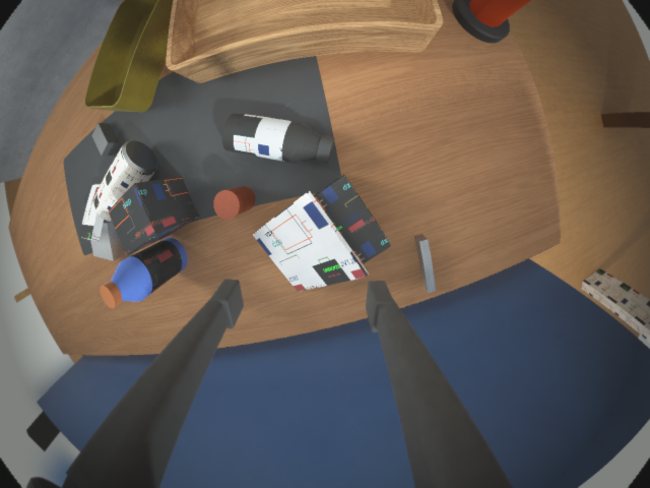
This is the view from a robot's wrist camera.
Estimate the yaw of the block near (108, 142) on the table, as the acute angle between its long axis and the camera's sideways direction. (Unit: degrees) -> 51 degrees
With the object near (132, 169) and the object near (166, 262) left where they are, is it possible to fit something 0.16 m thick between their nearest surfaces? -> no
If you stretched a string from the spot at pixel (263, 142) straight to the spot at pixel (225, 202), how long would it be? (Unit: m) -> 0.08 m
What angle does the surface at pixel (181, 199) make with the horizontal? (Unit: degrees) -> 90 degrees
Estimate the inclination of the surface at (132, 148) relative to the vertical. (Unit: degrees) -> 0 degrees
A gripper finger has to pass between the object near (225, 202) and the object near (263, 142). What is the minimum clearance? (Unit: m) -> 0.04 m
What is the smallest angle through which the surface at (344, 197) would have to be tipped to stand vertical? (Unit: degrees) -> 90 degrees
